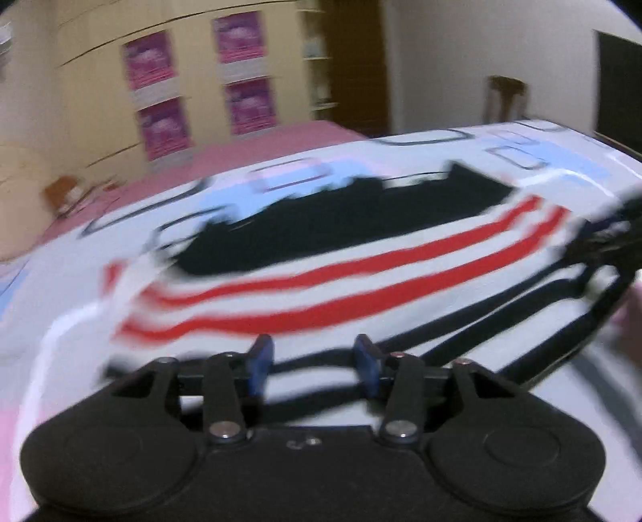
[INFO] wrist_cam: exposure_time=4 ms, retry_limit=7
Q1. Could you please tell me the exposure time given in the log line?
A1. The exposure time is 4 ms.

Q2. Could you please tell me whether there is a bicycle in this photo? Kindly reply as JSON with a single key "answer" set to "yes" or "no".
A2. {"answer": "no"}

Q3. how far between the patterned bed cover at 72,321 and the wooden chair at 505,96
A3. Approximately 274cm

Q4. Distance of the patterned bed cover at 72,321 from the lens?
A4. Approximately 21cm

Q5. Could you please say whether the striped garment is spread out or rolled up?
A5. Spread out

Q6. What's the depth of the point at 88,169 in this frame?
A6. Approximately 183cm

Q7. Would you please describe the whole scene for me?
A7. A black gripper is reaching over a striped garment in black, white and red, spread on a patterned, light-coloured cloth. Behind it are a pale yellow panelled surface with pink-purple posters, a wooden chair and a plain light wall. Part of another black gripper is visible at the right edge.

